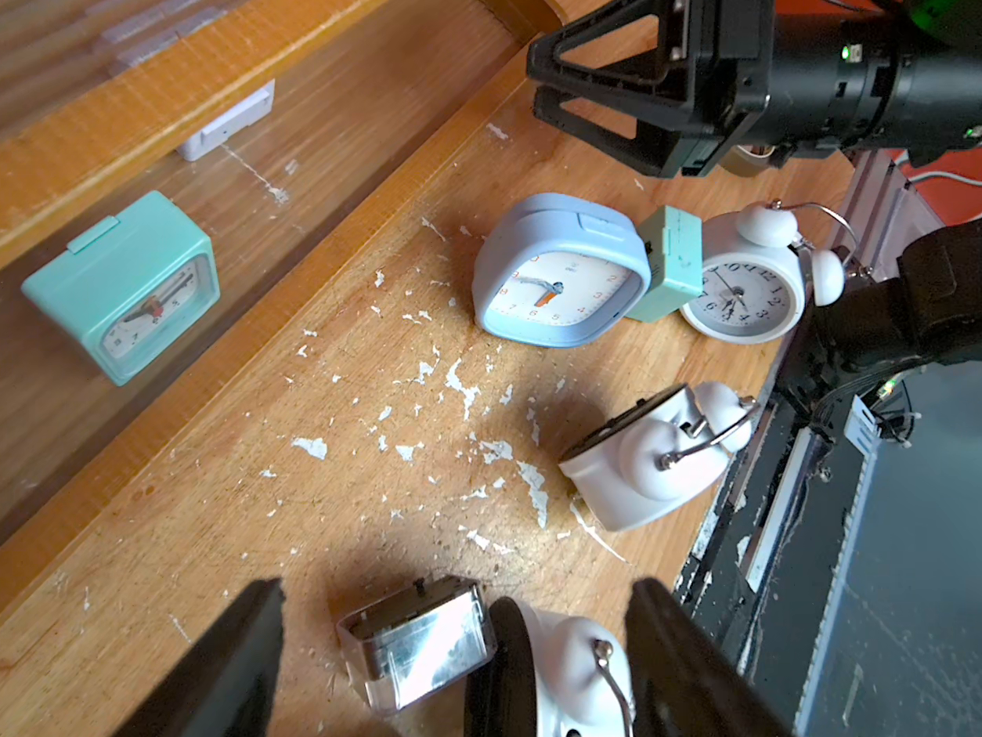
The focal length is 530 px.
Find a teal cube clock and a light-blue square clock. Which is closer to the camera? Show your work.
Teal cube clock: pixel (128, 288), depth ≈ 19.6 cm
Light-blue square clock: pixel (561, 262), depth ≈ 29.9 cm
Comparison: 19.6 < 29.9
Closer to the camera: teal cube clock
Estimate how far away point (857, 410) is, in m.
0.468
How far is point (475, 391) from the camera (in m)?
0.327
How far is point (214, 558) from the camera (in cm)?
24.8
